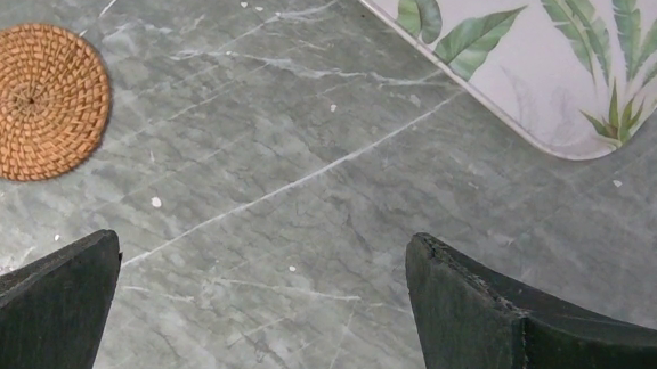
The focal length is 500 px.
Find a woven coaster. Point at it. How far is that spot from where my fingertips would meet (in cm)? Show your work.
Where the fingertips would meet: pixel (261, 243), depth ≈ 14.9 cm
Woven coaster: pixel (31, 85), depth ≈ 32.6 cm
Forward = object depth − fingertip depth = 32.6 − 14.9 = 17.7 cm
Right of the fingertips ≈ -15.9 cm
Down from the fingertips ≈ -8.2 cm
Total distance = √(forward² + right² + down²) = √(17.7² + (-15.9)² + (-8.2)²) = 25.2 cm
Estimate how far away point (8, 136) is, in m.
0.323
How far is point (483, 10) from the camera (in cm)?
32.6
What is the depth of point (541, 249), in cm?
31.6
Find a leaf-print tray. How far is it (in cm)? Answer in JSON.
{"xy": [568, 6], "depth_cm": 32.6}
